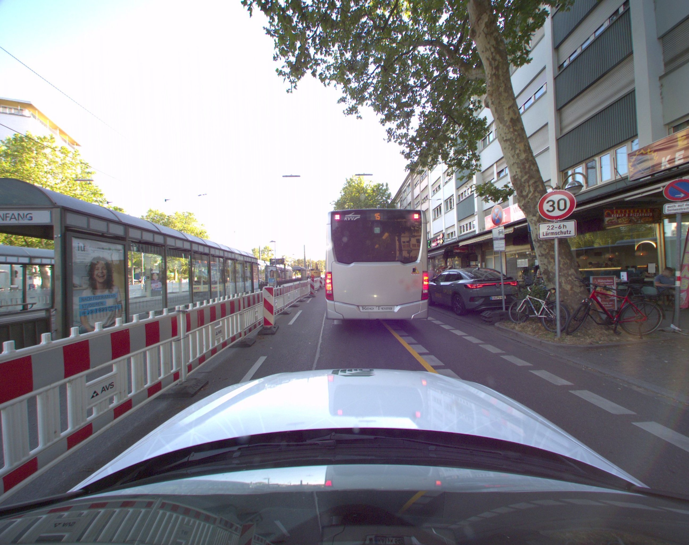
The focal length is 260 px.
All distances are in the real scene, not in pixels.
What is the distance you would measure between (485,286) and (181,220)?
6679 centimetres

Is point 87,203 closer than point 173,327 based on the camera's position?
No

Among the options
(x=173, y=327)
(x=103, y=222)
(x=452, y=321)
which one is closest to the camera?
(x=173, y=327)

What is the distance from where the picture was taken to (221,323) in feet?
15.3

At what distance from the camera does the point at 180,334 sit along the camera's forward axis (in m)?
3.36

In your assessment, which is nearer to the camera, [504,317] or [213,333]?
[213,333]

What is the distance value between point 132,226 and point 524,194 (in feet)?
29.5

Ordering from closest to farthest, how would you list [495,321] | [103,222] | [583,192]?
[103,222]
[495,321]
[583,192]

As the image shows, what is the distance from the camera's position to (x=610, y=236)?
45.7 ft

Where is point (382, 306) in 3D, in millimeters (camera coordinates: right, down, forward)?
(797, 848, 6220)

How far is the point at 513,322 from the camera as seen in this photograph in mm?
6619

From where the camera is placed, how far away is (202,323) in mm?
3979

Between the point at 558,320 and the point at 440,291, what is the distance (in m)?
4.71

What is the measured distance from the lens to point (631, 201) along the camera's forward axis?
28.0ft

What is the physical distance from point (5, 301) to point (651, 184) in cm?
2486

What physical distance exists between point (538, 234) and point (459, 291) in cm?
366

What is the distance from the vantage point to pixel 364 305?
20.2ft

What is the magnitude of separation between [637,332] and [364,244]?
567 centimetres

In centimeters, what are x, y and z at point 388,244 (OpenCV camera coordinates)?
(94, -62, 618)

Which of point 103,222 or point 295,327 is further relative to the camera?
point 295,327

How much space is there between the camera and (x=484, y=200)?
277 inches

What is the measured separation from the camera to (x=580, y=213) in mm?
9880

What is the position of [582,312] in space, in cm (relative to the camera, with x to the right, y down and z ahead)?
(483, 85, 534)
